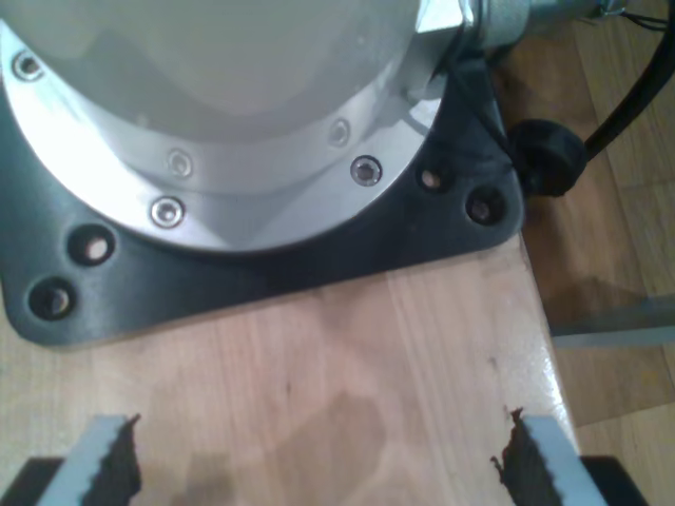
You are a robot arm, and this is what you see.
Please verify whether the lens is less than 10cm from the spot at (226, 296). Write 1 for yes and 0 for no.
0
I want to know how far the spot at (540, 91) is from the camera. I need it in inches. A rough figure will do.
Approx. 41in.
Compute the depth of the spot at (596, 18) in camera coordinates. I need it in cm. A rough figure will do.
Approx. 16cm.
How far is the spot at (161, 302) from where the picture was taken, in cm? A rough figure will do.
Approx. 18cm.
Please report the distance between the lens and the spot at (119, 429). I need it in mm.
Approx. 121mm.
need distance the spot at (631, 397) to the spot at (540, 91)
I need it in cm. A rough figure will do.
Approx. 49cm.
